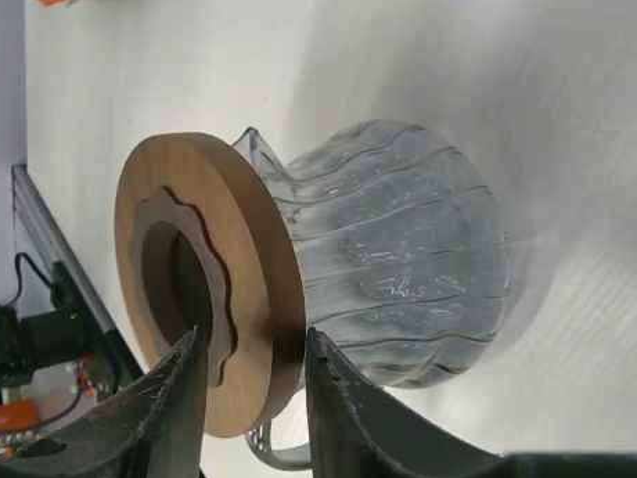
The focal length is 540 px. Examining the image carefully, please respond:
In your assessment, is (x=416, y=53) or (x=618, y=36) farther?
(x=416, y=53)

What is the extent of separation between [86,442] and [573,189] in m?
0.165

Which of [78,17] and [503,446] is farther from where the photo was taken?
[78,17]

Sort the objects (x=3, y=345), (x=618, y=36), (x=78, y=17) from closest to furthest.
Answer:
(x=618, y=36) < (x=78, y=17) < (x=3, y=345)

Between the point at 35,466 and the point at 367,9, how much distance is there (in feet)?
0.724

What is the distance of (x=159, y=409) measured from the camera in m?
0.086

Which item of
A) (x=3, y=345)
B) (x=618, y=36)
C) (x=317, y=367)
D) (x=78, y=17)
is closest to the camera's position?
(x=317, y=367)

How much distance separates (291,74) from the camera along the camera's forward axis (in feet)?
0.909

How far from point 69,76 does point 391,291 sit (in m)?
0.472

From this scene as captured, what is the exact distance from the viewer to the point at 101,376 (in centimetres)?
58.1

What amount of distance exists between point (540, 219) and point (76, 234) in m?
0.538

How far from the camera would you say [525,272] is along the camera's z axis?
0.200 m

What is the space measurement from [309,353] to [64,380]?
2.366 ft

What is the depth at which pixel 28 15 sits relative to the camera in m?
0.605

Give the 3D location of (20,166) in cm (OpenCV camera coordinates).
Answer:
(-44.1, -10.7, 77.0)

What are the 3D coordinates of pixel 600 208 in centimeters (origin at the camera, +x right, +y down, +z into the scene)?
(8.8, -0.9, 17.7)

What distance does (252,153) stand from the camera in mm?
164

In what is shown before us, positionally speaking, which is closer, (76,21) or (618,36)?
(618,36)

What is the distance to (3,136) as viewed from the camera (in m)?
0.736

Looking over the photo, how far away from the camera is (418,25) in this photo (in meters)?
0.217

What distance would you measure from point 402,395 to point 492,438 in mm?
46

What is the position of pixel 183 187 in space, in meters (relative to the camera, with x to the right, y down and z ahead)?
(-0.039, -0.015, 0.155)

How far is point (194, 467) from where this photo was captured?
0.123m
